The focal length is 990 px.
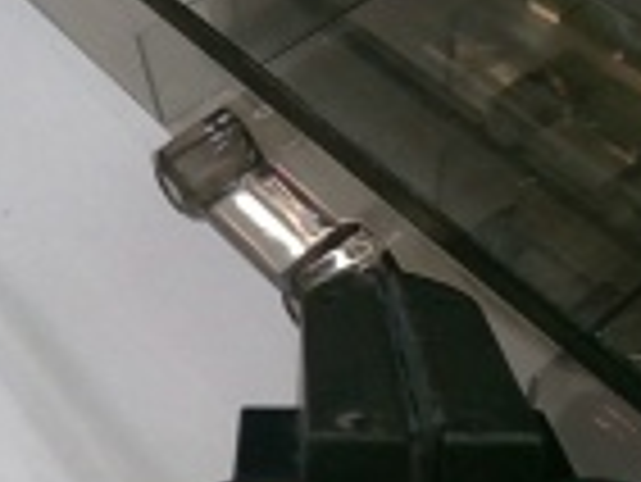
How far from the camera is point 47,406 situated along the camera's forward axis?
0.198 m

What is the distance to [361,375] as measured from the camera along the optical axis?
0.085 meters

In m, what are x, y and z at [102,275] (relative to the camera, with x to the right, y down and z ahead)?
(-0.049, 0.008, 0.218)

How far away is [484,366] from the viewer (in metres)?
0.085

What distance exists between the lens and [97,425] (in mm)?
195

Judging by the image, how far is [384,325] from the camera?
0.095 metres

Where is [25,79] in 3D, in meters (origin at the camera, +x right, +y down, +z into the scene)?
(-0.078, -0.043, 0.260)

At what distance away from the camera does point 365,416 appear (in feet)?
0.258

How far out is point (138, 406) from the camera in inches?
7.75

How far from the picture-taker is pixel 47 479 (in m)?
0.188

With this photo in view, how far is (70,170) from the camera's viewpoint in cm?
23.8
